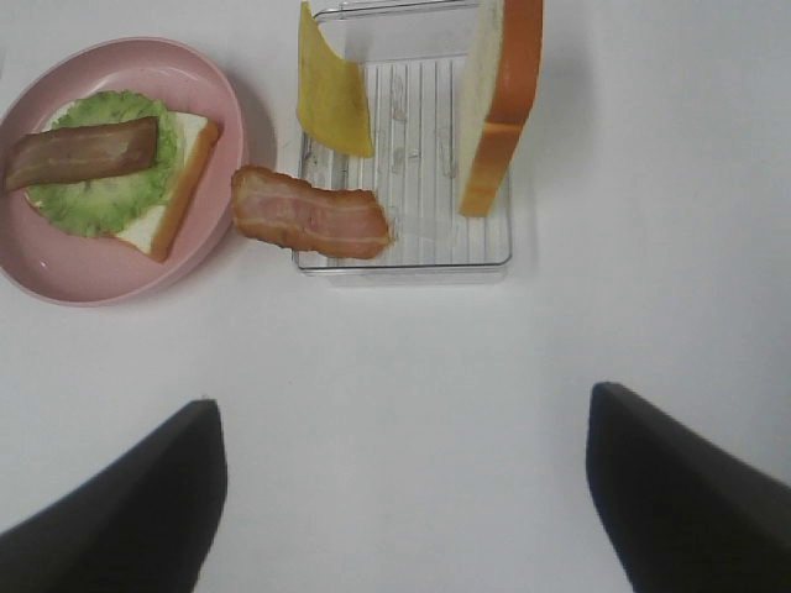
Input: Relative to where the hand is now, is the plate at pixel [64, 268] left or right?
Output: Left
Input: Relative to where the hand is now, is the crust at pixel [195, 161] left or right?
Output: Left
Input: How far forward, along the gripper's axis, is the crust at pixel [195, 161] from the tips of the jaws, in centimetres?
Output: Approx. 34.1 centimetres
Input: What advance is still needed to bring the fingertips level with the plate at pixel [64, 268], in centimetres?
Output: Approx. 31.7 centimetres
